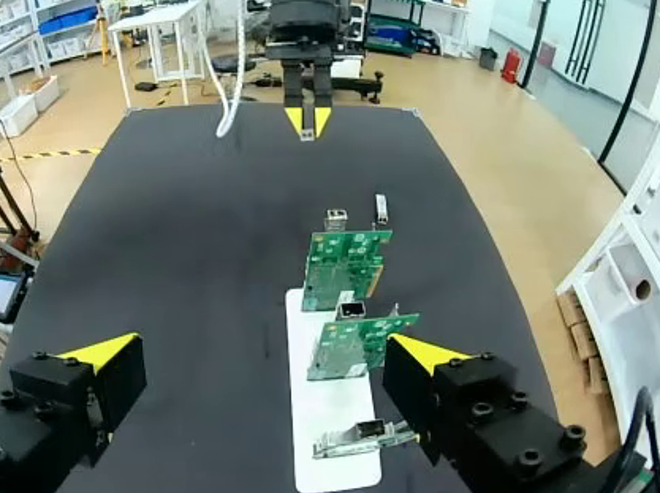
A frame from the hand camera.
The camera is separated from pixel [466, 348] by 36.8 cm.
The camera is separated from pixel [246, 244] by 42.6 cm.
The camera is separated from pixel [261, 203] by 47.9 cm.
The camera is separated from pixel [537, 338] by 125.0 cm.
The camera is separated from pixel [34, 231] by 117.2 cm.
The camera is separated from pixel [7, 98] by 209.8 cm.
